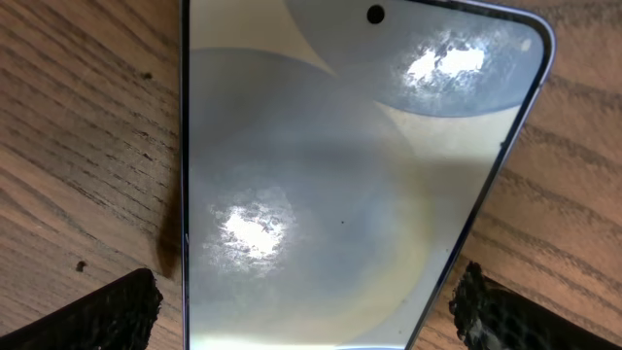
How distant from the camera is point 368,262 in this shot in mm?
88

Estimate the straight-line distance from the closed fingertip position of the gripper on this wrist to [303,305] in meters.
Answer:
0.006

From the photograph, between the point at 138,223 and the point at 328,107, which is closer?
the point at 328,107

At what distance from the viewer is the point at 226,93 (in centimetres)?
6.8

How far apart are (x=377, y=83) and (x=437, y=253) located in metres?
0.050

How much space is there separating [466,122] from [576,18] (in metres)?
0.032

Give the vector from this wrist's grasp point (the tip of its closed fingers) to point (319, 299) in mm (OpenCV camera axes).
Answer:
(3, 4, 0)

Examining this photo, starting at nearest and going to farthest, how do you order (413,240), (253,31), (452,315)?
(253,31)
(413,240)
(452,315)

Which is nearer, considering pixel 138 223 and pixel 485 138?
pixel 485 138

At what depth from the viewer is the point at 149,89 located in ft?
0.244

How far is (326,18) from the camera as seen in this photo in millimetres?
61

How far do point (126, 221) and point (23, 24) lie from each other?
0.052 meters

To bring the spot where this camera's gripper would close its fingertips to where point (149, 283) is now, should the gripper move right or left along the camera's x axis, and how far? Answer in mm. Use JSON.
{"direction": "left", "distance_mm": 47}

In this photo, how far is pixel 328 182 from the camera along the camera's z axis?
0.077 metres

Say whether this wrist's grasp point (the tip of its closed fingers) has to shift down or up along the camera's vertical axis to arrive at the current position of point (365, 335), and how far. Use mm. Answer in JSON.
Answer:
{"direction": "down", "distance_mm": 18}

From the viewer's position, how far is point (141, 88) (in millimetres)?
74

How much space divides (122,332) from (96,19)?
0.076 m

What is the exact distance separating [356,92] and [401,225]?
0.120 feet

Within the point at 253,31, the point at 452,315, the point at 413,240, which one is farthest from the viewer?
the point at 452,315

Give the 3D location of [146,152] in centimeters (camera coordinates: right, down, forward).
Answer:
(-4.3, -0.6, 8.2)

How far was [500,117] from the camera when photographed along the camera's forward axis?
0.225 ft

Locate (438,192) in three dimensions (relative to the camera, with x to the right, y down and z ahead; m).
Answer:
(0.031, 0.004, 0.078)

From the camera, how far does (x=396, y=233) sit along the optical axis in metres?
0.083

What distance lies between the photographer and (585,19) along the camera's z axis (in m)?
0.067

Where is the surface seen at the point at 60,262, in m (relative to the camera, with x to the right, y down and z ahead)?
(-0.079, 0.027, 0.099)

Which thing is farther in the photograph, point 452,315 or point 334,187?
point 452,315

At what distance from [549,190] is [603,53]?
35 mm
